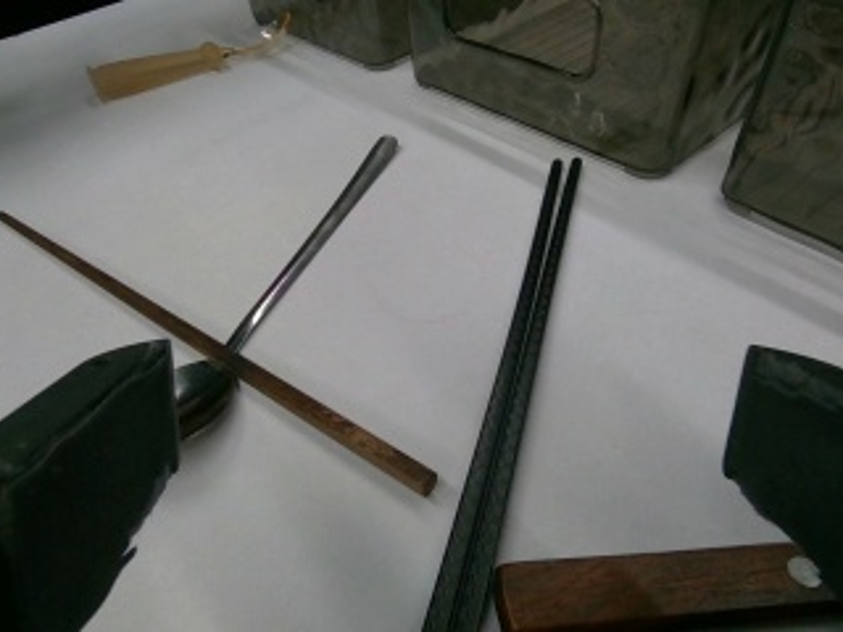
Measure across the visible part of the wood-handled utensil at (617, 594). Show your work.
Actual size ≈ 5.9 cm
Opposite edges: (497, 603), (794, 582)
Size in the image = √((794 − 497)² + (603 − 582)²) = 298 px
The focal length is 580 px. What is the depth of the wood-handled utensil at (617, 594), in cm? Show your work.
Depth = focal length × actual size / size in the image = 580 × 5.9 / 298 = 11.5 cm
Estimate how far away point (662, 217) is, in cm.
20.6
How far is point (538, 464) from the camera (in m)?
0.15
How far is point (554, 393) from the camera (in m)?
0.16
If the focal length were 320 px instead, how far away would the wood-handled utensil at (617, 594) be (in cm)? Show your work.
Depth = focal length × actual size / size in the image = 320 × 5.9 / 298 = 6.3 cm
